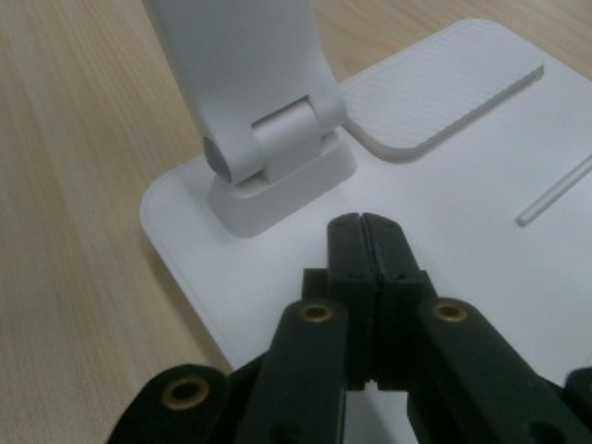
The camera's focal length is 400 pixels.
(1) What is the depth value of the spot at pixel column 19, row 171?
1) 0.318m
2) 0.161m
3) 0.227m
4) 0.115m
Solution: 2)
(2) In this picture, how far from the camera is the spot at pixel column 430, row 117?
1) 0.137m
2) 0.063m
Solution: 1)
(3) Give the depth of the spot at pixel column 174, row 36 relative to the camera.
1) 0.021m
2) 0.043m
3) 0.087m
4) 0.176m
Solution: 3)
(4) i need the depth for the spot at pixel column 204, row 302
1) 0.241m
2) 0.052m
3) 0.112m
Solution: 3)
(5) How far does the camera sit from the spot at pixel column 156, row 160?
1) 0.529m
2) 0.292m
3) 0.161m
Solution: 3)
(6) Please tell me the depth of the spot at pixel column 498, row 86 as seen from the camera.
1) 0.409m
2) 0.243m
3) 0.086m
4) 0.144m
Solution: 4)
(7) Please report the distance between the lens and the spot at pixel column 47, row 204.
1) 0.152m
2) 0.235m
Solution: 1)
